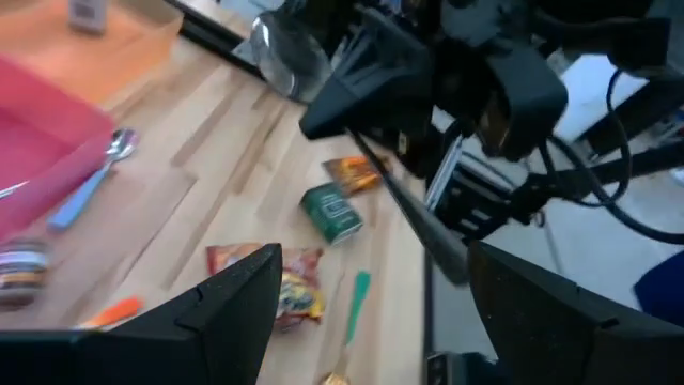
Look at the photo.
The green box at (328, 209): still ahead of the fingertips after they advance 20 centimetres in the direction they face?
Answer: yes
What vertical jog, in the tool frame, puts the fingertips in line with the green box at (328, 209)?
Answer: 13.1 centimetres down
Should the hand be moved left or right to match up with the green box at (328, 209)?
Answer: left
